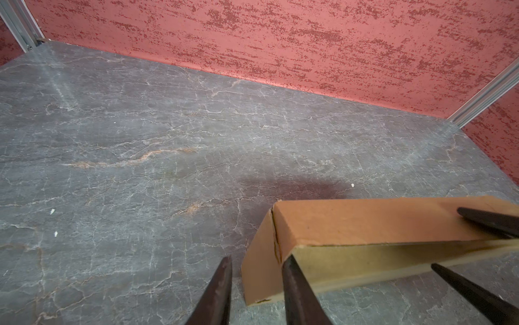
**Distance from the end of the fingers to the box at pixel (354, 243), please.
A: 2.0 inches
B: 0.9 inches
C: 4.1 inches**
A: 2.0 inches

